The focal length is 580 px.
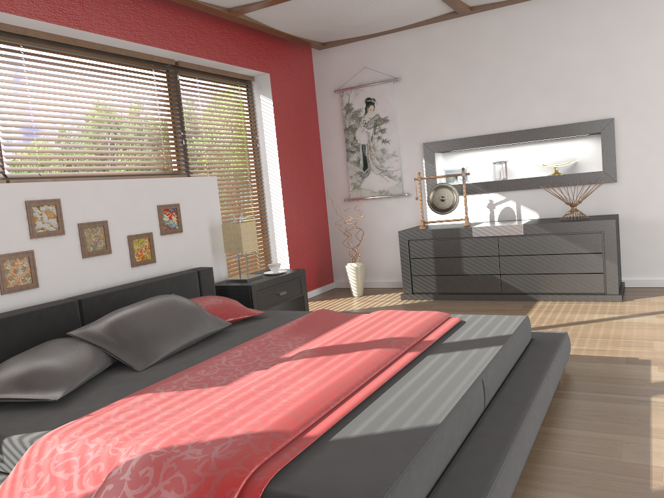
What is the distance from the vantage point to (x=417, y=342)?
2454 millimetres

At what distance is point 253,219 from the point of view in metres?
5.26

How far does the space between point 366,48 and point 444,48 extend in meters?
0.78

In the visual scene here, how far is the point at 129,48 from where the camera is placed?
393cm

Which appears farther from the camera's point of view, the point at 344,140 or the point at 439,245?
the point at 344,140

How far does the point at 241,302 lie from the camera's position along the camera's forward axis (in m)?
3.97

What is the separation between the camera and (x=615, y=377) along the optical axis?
273 centimetres

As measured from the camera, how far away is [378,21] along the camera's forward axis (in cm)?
464

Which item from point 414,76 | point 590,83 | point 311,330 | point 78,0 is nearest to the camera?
point 311,330

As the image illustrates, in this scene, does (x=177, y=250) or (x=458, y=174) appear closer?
(x=177, y=250)

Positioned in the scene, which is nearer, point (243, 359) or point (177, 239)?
point (243, 359)

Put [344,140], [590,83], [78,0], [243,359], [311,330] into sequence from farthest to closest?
[344,140] → [590,83] → [78,0] → [311,330] → [243,359]

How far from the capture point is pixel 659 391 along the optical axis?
2514mm

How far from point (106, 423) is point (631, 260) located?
168 inches

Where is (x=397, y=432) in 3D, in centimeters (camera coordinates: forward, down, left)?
(162, 52, -18)

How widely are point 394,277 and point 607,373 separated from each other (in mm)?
3005

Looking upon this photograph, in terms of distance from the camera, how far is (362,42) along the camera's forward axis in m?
5.53

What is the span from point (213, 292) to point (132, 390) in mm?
1738

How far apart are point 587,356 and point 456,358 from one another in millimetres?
1210

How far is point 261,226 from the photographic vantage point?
5.28 meters

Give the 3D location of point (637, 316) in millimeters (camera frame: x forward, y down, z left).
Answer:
(3768, 444, -1999)

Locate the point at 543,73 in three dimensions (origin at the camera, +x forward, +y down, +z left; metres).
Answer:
(4.79, -1.46, -1.76)

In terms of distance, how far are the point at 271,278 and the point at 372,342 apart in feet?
6.13
